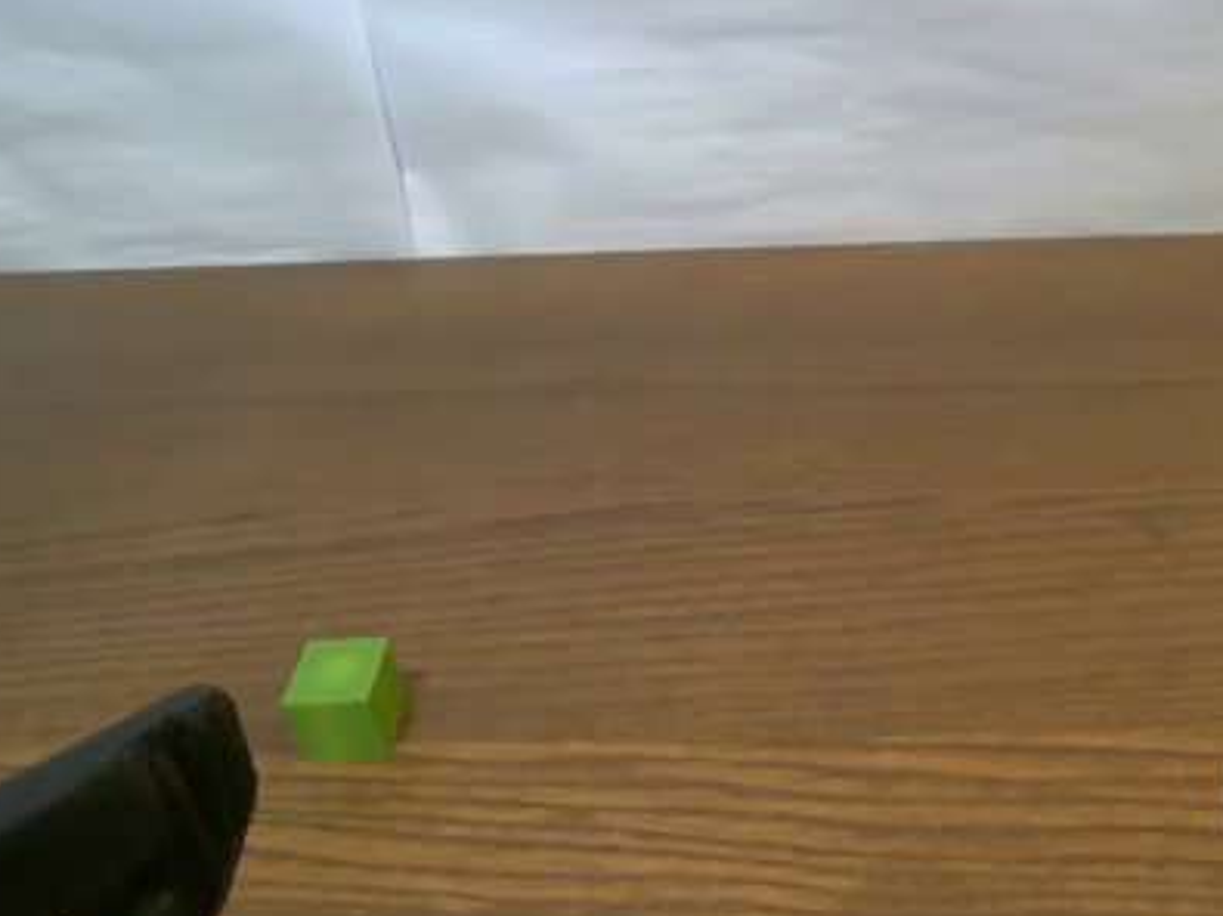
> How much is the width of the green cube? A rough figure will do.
Roughly 0.04 m.
